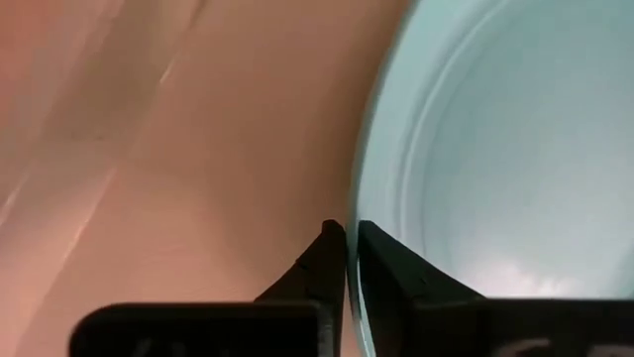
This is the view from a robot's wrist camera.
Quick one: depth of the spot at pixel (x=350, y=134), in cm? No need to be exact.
I'd say 11 centimeters.

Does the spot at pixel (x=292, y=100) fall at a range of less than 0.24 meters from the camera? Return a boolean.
true

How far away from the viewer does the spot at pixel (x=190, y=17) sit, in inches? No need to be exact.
Around 4 inches.

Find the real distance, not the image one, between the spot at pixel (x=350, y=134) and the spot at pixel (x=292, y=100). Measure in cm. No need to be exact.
It's about 2 centimeters.

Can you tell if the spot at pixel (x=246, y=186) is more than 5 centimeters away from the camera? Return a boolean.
true

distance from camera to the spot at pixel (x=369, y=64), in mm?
Estimated at 110 millimeters.

